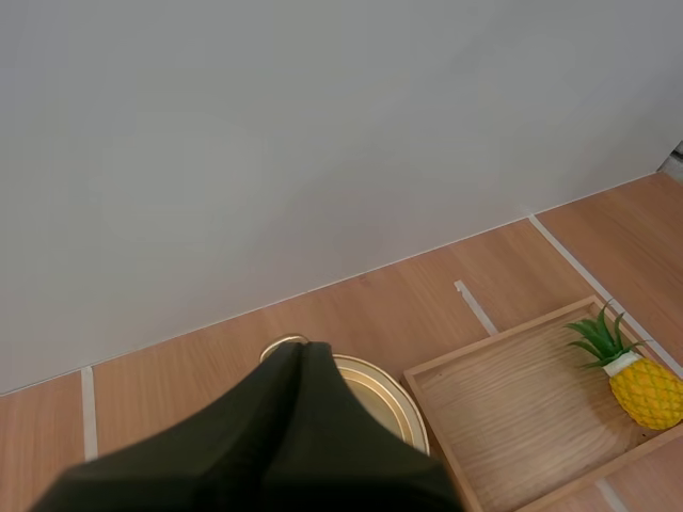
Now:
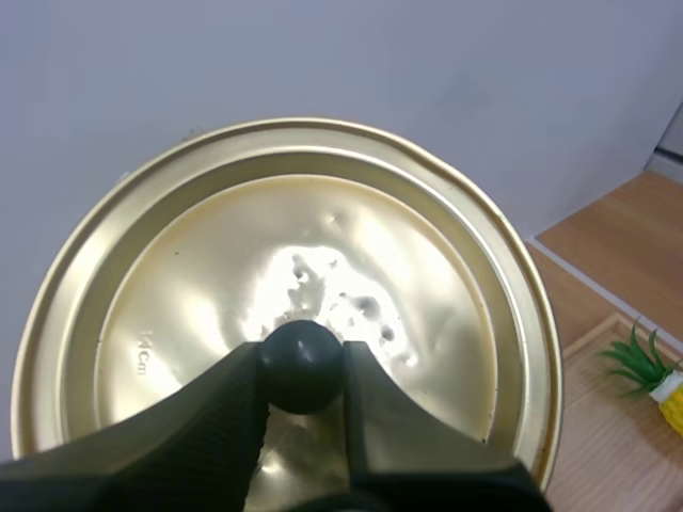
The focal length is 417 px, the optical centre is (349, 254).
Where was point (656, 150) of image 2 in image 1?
[673, 154]
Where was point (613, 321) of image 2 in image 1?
[588, 302]
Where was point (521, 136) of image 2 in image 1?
[539, 107]
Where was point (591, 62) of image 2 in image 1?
[623, 45]
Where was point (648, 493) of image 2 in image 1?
[579, 448]
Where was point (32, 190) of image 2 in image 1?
[80, 56]
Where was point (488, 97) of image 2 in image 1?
[513, 60]
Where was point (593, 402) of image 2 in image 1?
[552, 368]
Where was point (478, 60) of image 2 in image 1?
[510, 19]
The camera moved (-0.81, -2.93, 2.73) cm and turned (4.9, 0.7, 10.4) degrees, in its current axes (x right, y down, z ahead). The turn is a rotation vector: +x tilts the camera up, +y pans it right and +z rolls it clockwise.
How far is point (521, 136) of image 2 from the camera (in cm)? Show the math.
In image 1: (539, 107)
Lens distortion: small
Without the rotation = (539, 107) rotated by (-4.9, -0.7, -10.4) degrees = (502, 116)
Parallax in y = 116 - 136 = -20 px
Pixels from centre = 116 - 254 = -138 px
Depth = (focal length × move down - pixels from centre × move ahead) / parallax = (417 × (-2.93) - (-138) × 2.73) / (-20) = (-1221.81 - (-376.74)) / (-20) = -845.07 / (-20) = 42.3 cm
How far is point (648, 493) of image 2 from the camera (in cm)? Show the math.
In image 1: (579, 448)
Lens distortion: small
Without the rotation = (579, 448) rotated by (-4.9, -0.7, -10.4) degrees = (617, 445)
Parallax in y = 445 - 493 = -48 px
Pixels from centre = 445 - 254 = 191 px
Depth = (focal length × move down - pixels from centre × move ahead) / parallax = (417 × (-2.93) - 191 × 2.73) / (-48) = (-1221.81 - 521.43) / (-48) = -1743.24 / (-48) = 36.3 cm
